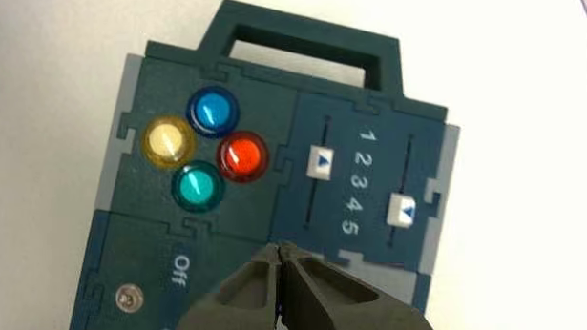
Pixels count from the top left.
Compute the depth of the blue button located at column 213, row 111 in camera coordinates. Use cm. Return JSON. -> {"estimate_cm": 24.4}
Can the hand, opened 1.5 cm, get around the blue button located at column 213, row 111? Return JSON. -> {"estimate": false}
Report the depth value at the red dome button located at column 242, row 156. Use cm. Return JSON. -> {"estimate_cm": 24.5}
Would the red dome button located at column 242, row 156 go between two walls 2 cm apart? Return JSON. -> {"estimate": false}
